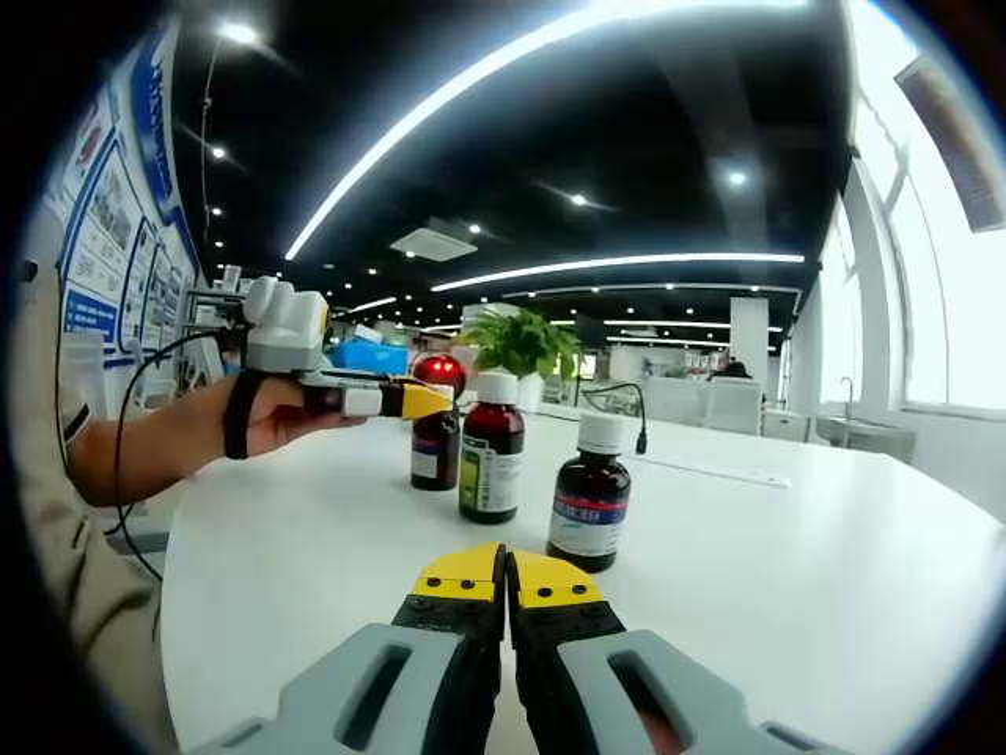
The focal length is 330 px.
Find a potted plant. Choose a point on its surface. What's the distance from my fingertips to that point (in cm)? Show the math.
Where the fingertips would meet: at (544, 521), depth ≈ 12.8 cm
Potted plant: at (522, 345), depth ≈ 95.8 cm
Ahead = object depth - fingertip depth = 95.8 - 12.8 = 83.0 cm
Right of the fingertips ≈ 0.6 cm
Down from the fingertips ≈ -17.6 cm
Distance = √(ahead² + right² + down²) = √(83.0² + 0.6² + (-17.6)²) = 84.8 cm
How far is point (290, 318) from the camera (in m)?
0.218
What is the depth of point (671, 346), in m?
4.808
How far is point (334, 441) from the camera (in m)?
0.437
